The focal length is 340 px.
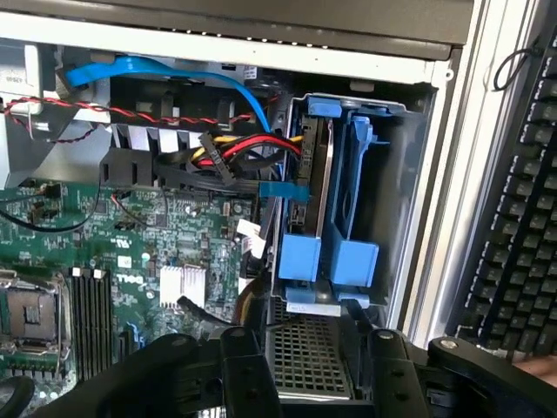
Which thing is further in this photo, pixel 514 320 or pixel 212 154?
pixel 514 320

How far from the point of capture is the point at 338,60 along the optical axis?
15.7cm

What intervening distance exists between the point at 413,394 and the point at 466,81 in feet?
1.08

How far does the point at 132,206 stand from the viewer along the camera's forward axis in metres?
0.33

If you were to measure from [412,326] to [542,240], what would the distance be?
15.7cm

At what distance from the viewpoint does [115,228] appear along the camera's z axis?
0.33 m

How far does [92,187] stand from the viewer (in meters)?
0.33

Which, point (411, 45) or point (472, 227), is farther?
point (472, 227)

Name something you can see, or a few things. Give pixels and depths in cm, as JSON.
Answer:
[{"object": "keyboard", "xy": [521, 225], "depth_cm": 32.3}, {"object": "disk", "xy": [323, 188], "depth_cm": 19.2}]

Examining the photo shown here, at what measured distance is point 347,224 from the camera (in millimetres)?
219

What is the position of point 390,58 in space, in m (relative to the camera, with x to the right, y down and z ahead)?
(0.052, -0.071, 0.157)

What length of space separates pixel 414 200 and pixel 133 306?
302mm

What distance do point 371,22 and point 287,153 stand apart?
0.249 feet

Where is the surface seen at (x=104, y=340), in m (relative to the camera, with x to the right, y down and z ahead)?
(-0.185, 0.137, 0.362)

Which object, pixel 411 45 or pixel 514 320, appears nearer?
pixel 411 45

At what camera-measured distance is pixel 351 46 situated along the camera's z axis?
0.16m

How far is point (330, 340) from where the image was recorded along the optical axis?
26.4 cm

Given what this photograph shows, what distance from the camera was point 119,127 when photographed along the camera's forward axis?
23.2 cm
